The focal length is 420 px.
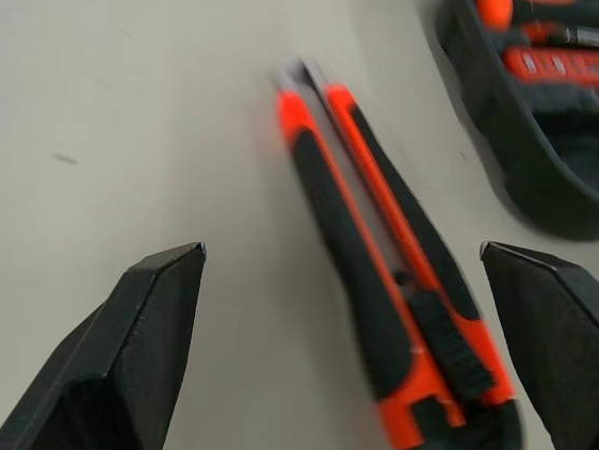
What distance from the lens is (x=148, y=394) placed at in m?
0.068

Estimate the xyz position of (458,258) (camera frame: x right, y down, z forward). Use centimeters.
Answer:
(5.7, 1.2, 14.9)

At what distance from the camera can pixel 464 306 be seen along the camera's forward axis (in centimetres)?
12.6

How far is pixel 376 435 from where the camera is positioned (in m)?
0.114

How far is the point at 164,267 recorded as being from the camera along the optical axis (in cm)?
7.9

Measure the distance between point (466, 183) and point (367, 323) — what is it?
0.079 meters

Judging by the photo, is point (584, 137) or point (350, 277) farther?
point (584, 137)

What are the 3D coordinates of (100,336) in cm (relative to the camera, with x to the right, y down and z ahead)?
(-3.0, 1.7, 6.3)

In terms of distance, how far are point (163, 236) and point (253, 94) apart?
71 millimetres

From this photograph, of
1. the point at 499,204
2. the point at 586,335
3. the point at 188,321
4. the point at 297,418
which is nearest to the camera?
the point at 586,335

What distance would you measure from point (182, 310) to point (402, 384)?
6.5cm

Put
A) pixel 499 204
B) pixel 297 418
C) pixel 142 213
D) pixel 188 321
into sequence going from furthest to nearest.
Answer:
pixel 499 204, pixel 142 213, pixel 297 418, pixel 188 321

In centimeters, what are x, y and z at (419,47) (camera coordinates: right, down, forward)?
(5.8, -8.6, 20.5)

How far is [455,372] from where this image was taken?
11.3 centimetres

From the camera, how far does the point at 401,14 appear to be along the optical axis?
0.703 ft

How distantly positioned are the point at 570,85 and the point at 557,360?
0.147 meters

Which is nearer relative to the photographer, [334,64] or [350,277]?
[350,277]

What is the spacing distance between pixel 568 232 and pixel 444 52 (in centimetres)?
10.7

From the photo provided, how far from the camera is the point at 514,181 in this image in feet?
0.523

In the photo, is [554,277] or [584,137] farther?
[584,137]

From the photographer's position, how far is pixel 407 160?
16.7 centimetres

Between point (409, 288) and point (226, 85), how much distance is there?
107 millimetres

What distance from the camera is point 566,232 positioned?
0.510 ft
